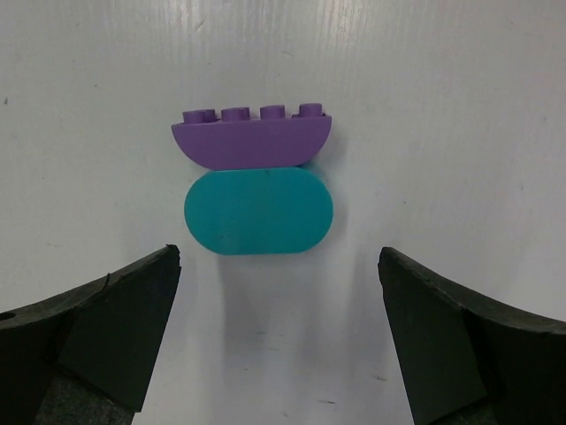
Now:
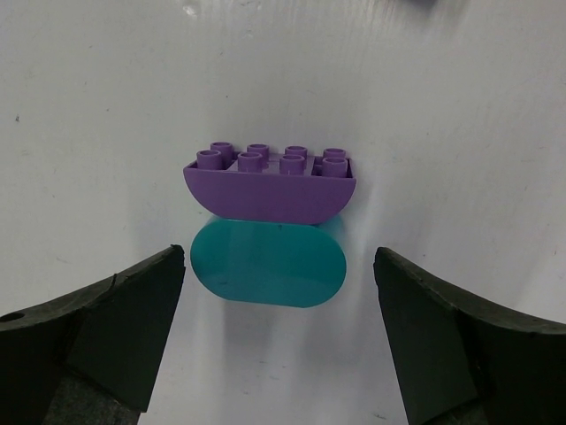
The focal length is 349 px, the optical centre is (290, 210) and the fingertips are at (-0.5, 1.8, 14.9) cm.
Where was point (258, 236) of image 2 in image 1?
[248, 183]
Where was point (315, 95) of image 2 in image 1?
[288, 55]
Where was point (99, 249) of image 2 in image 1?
[90, 228]
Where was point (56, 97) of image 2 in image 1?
[44, 77]
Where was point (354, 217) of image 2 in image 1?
[334, 169]
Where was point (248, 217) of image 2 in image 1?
[236, 165]
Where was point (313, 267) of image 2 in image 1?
[303, 208]
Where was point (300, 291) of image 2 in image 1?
[293, 235]
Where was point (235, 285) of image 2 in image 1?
[231, 238]
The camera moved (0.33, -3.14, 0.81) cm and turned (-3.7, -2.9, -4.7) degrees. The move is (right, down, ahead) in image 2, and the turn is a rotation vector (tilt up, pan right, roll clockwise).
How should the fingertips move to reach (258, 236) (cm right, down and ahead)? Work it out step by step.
In image 1: (248, 183)
Lens distortion: small
Corrected for the turn = (248, 183) rotated by (3.7, 2.9, 4.7) degrees = (269, 158)
Shift in y = 158 - 236 = -78 px
Pixels from centre = 158 - 210 = -52 px
Depth = (focal length · move down - pixels from centre · move ahead) / shift = (349 · (-3.14) - (-52) · 0.81) / (-78) = (-1095.86 - (-42.12)) / (-78) = -1053.74 / (-78) = 13.5 cm
Right of the camera = (x - centre x) · depth / focal length = (258 - 290) · 13.5 / 349 = -1.2 cm
Down from the camera = (y - centre y) · depth / focal length = (236 - 210) · 13.5 / 349 = 1.0 cm
From the fingertips = (right, down, depth) - fingertips = (-1.2, 1.0, 13.5) - (-0.5, 1.8, 14.9) = (-0.7, -0.8, -1.4) cm
Would closing now pinch that exact spot? maybe
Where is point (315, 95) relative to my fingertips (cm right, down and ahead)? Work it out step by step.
In image 1: (288, 55)
Lens distortion: small
Corrected for the turn = (288, 55) rotated by (3.7, 2.9, 4.7) degrees = (320, 28)
Shift in y = 28 - 95 = -67 px
Pixels from centre = 28 - 210 = -182 px
Depth = (focal length · move down - pixels from centre · move ahead) / shift = (349 · (-3.14) - (-182) · 0.81) / (-67) = (-1095.86 - (-147.42)) / (-67) = -948.44 / (-67) = 14.2 cm
Right of the camera = (x - centre x) · depth / focal length = (315 - 290) · 14.2 / 349 = 1.0 cm
Down from the camera = (y - centre y) · depth / focal length = (95 - 210) · 14.2 / 349 = -4.7 cm
From the fingertips = (right, down, depth) - fingertips = (1.0, -4.7, 14.2) - (-0.5, 1.8, 14.9) = (1.5, -6.5, -0.7) cm
Would closing now pinch that exact spot? no
